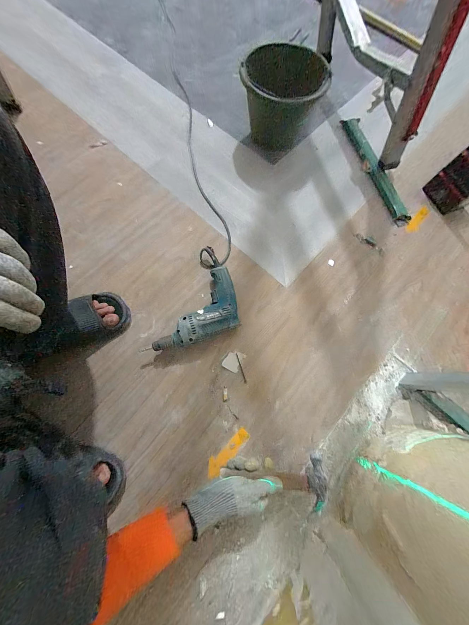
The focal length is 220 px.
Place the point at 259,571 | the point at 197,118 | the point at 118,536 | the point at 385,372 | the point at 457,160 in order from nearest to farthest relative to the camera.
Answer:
1. the point at 118,536
2. the point at 259,571
3. the point at 385,372
4. the point at 457,160
5. the point at 197,118

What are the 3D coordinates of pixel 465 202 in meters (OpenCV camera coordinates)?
(0.712, -0.339, 0.675)

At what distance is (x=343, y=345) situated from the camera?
561 mm

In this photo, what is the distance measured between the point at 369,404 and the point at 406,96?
2.567 feet

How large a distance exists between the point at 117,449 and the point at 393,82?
1115mm

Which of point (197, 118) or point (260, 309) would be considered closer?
point (260, 309)

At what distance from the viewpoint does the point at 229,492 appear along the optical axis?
0.37 metres

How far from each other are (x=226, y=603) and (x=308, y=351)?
20.55 inches

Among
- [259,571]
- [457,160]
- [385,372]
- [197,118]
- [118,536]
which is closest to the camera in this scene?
[118,536]

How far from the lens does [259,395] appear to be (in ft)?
1.73

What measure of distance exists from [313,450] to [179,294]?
19.54 inches

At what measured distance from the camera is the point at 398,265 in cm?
63.0

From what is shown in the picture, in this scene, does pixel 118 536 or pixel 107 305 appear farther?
pixel 107 305

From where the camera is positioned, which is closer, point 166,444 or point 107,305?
point 166,444

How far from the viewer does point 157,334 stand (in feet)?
1.85

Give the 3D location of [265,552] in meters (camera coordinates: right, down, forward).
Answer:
(0.062, 0.486, 0.443)

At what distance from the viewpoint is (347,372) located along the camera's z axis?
0.54 metres

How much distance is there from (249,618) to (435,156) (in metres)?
1.37

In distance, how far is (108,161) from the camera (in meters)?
0.71

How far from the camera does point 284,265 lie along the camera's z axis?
61.7 cm

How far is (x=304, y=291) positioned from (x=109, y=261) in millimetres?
543

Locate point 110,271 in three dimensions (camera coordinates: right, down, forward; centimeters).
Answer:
(-34.0, -11.3, 59.9)

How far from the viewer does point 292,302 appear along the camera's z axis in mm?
587
